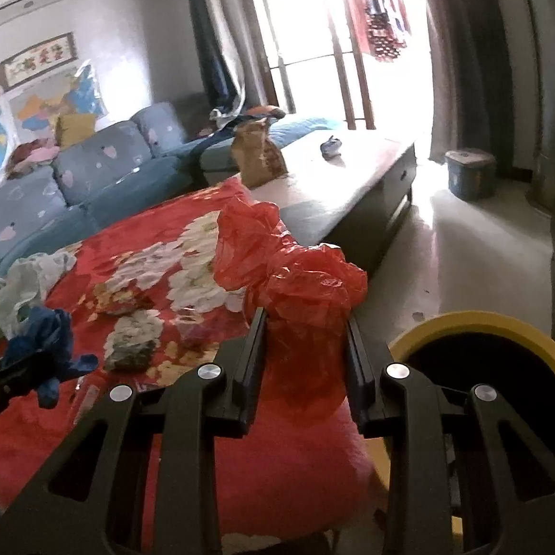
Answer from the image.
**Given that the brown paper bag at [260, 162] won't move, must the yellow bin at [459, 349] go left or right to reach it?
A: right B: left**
B

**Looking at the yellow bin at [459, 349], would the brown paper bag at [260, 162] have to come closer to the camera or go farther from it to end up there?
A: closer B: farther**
A

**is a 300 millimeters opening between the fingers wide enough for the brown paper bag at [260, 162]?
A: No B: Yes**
B

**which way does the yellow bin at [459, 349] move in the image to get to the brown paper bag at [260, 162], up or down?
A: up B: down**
A

